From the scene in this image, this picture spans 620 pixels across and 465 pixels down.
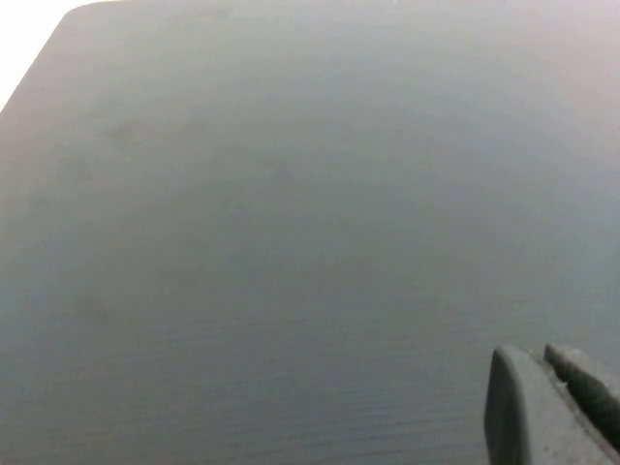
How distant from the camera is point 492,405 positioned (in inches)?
4.48

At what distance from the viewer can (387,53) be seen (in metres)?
0.44

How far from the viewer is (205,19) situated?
0.50 meters

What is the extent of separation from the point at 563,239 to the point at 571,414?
193 mm

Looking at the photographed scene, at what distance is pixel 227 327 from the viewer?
9.01 inches

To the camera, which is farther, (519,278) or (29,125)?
(29,125)

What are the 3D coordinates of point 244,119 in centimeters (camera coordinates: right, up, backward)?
(-4.1, 7.2, -35.9)

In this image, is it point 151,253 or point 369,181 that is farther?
point 369,181

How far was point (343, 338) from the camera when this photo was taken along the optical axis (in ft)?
0.72

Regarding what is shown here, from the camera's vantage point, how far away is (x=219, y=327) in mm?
229

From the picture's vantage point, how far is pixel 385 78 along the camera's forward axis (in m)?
0.40

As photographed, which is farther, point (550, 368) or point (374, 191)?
point (374, 191)

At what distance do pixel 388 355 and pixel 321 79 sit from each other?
0.24m

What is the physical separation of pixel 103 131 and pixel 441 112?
0.20 metres

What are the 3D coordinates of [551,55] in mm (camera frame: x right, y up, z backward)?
(174, 133, -431)

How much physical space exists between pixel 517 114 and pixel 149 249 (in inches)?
9.13

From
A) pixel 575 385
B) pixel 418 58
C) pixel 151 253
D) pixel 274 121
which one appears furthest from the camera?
pixel 418 58

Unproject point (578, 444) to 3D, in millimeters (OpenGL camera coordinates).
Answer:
(35, -27, -79)

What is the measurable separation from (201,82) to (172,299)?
208 mm

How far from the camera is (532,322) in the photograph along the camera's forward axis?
0.23 meters

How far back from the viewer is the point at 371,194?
293mm

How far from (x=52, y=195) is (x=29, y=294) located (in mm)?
71

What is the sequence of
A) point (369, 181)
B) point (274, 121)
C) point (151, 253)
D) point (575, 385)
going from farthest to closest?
1. point (274, 121)
2. point (369, 181)
3. point (151, 253)
4. point (575, 385)
